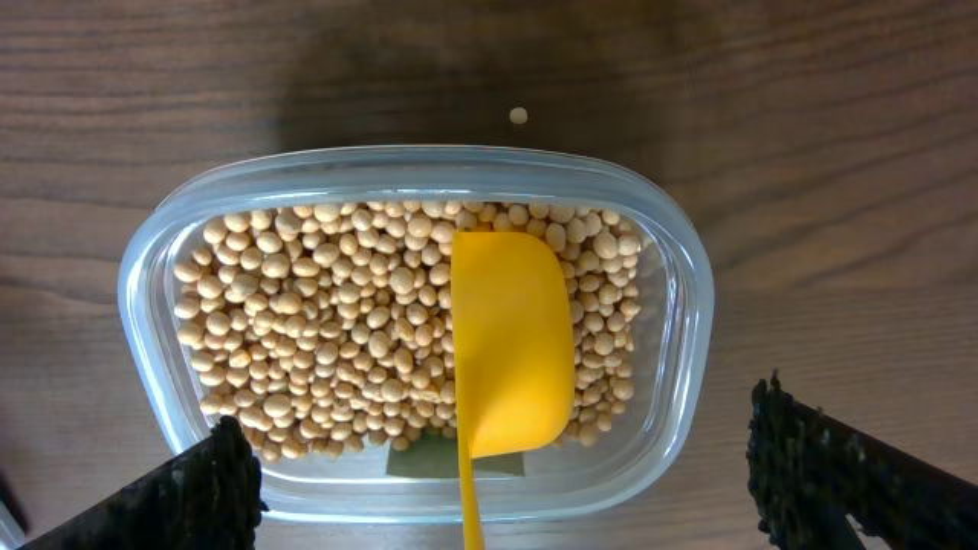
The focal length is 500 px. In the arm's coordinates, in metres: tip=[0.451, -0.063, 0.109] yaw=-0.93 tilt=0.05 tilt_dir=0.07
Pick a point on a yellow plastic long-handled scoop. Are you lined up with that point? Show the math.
Yellow plastic long-handled scoop: at (511, 306)
Spot straight below the gripper: (480, 350)
Offset right in the picture ≈ 0.009 m
Offset up in the picture ≈ 0.010 m
Picture right, in the arm's axes = (cos(yaw), sin(yaw)) = (cos(-0.93), sin(-0.93)) = (0.598, -0.802)
Picture up, in the arm's axes = (-sin(yaw), cos(yaw)) = (0.802, 0.598)
Move = offset right × picture right + offset up × picture up = 0.009 × (0.598, -0.802) + 0.010 × (0.802, 0.598) = (0.013, -0.001) m
Target = tip + move = (0.451, -0.063) + (0.013, -0.001) = (0.464, -0.064) m
Length of the move = √(0.013² + (-0.001)²) = 0.013 m
Lined up (within 0.02 m)? 0.013 < 0.02, so yes
